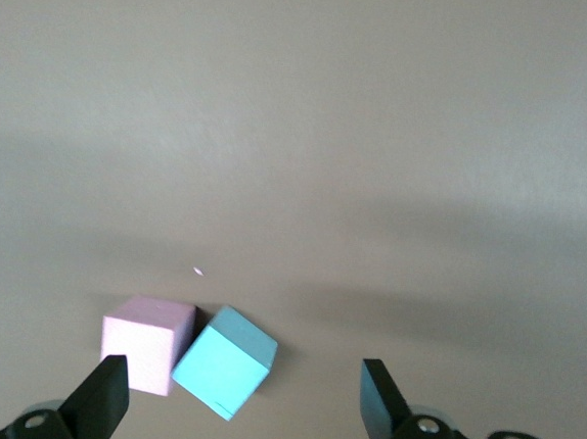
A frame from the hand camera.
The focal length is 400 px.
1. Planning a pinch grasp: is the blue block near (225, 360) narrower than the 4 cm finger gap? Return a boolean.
False
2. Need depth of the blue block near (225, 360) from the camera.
32.2 cm
